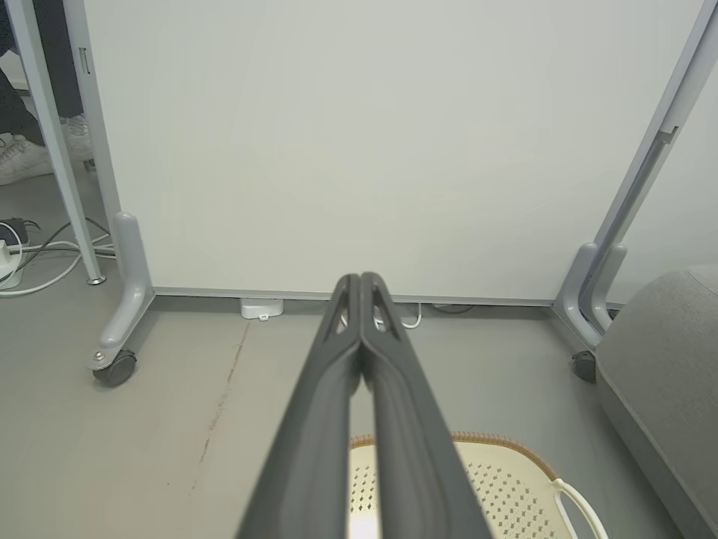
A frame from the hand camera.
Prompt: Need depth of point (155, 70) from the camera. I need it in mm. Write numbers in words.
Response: five hundred fifty-three millimetres

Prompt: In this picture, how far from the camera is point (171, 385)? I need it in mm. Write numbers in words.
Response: six hundred sixty-nine millimetres

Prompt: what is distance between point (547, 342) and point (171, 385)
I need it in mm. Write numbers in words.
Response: eight hundred ten millimetres

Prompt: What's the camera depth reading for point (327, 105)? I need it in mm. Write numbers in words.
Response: five hundred ninety-nine millimetres

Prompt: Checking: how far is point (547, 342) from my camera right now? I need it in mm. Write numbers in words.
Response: eight hundred sixty millimetres

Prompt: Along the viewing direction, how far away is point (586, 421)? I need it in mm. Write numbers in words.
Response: six hundred eighty-five millimetres

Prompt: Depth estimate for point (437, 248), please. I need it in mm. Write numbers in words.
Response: seven hundred sixty-eight millimetres

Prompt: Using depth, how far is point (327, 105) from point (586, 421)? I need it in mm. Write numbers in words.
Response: seven hundred forty-nine millimetres

